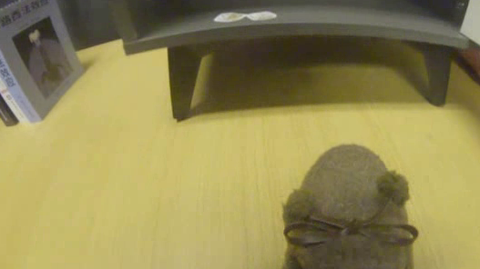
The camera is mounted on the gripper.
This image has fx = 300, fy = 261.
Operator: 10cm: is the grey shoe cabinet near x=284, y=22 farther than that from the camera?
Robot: yes
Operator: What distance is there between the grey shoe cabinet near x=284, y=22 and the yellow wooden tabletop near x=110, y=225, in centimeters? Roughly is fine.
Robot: 26cm
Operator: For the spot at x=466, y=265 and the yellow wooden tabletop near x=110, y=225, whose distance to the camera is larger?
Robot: the yellow wooden tabletop near x=110, y=225
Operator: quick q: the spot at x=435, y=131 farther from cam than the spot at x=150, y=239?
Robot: yes
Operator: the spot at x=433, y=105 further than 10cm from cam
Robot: yes
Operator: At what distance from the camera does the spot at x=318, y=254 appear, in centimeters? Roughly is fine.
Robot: 14cm
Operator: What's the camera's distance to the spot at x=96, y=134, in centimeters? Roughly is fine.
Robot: 37cm
